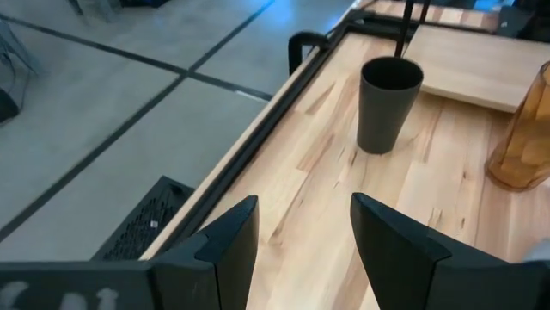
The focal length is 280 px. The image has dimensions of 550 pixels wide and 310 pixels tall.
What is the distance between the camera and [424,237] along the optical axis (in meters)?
0.069

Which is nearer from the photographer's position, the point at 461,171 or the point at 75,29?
the point at 461,171

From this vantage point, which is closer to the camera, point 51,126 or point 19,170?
point 19,170

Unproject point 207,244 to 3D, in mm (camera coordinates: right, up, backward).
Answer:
(-17, -21, -66)

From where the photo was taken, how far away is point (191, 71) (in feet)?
7.128

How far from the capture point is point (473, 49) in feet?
1.678

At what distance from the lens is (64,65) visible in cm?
244.8

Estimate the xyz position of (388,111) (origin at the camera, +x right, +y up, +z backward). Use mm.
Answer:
(144, 60, -360)

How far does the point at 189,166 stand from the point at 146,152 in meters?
0.322

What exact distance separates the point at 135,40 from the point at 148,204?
2441 mm

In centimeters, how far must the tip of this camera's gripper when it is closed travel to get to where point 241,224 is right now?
3.7

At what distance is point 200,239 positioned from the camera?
0.069 m

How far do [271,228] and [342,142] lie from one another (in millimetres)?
188

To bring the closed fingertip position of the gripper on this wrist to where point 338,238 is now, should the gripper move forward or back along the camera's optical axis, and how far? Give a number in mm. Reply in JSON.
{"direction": "forward", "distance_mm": 252}

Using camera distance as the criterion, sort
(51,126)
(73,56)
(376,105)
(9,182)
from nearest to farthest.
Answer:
(376,105) < (9,182) < (51,126) < (73,56)

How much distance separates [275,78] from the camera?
1.999 metres

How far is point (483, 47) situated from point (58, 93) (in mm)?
2711

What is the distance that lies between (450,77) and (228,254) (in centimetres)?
53.0

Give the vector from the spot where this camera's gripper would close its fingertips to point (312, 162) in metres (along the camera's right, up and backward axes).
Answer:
(0.045, 0.012, -0.333)

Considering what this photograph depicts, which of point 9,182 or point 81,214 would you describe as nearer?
point 81,214

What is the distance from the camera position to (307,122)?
49.9 cm

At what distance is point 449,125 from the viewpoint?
463mm

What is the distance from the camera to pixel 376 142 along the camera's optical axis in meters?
0.418

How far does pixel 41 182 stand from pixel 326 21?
2403mm

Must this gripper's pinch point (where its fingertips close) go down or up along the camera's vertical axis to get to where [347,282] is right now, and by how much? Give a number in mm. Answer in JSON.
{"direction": "down", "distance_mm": 128}

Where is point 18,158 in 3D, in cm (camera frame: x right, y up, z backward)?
(-166.7, 0.1, -177.1)

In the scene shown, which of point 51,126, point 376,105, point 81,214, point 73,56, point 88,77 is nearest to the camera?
point 376,105
